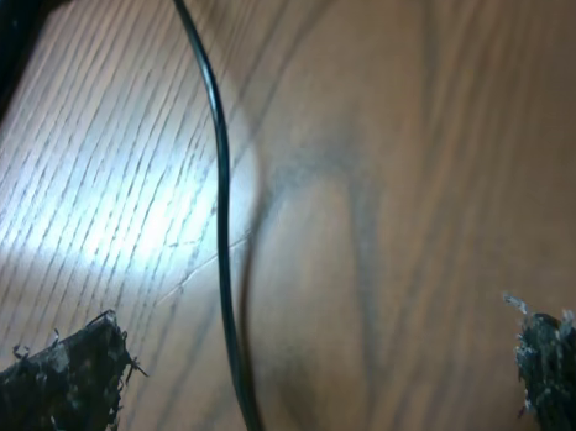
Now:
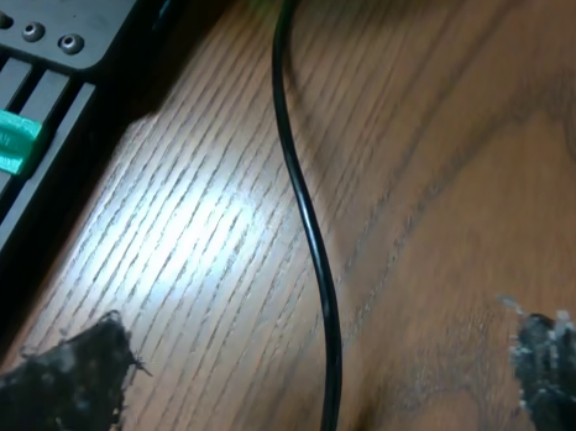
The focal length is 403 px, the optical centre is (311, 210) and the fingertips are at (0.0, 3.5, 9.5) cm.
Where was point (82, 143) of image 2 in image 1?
[5, 28]
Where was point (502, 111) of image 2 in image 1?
out of view
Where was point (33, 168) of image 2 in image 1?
out of view
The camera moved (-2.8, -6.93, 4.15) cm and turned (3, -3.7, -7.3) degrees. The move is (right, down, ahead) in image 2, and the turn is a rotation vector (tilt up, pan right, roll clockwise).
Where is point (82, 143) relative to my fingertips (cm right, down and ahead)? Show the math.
In image 1: (5, 28)
Lens distortion: small
Without the rotation = (5, 28) rotated by (-3, 3.7, 7.3) degrees = (73, 27)
Shift in y = 27 − 143 = -116 px
Pixels from centre = 27 − 210 = -183 px
Depth = (focal length × move down − pixels from centre × move ahead) ÷ shift = (403 × (-6.93) − (-183) × 4.15) ÷ (-116) = (-2792.79 − (-759.45)) ÷ (-116) = -2033.34 ÷ (-116) = 17.5 cm
Right of the camera ≈ -10.1 cm
Down from the camera ≈ -2.9 cm
Offset = (right, down, depth) − fingertips = (-10.1, -2.9, 17.5) − (0.0, 3.5, 9.5) = (-10.1, -6.4, 8.0) cm
Between the fingers? no
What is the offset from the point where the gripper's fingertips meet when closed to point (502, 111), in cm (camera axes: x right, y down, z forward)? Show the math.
In image 1: out of view, so can't triangulate
Depth ≈ 16.2 cm
Right of the camera = (x − centre x) × depth ÷ focal length = (502 − 311) × 16.2 ÷ 403 = 7.7 cm
Down from the camera = (y − centre y) × depth ÷ focal length = (111 − 210) × 16.2 ÷ 403 = -4.0 cm
Offset = (right, down, depth) − fingertips = (7.7, -4.0, 16.2) − (0.0, 3.5, 9.5) = (7.7, -7.5, 6.7) cm
Between the fingers? no
